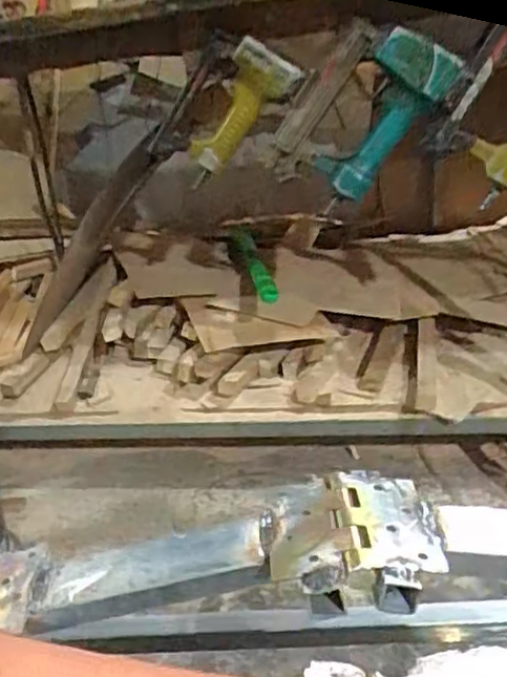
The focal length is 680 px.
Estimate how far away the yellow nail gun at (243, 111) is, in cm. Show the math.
Edges: (276, 53), (200, 167)
Real size ≈ 18.0 cm
Size in pixels = sqrt((276 - 200)^2 + (167 - 53)^2) = 137 px
Depth = focal length * real size / size in pixels = 680 * 18.0 / 137 = 89.3 cm
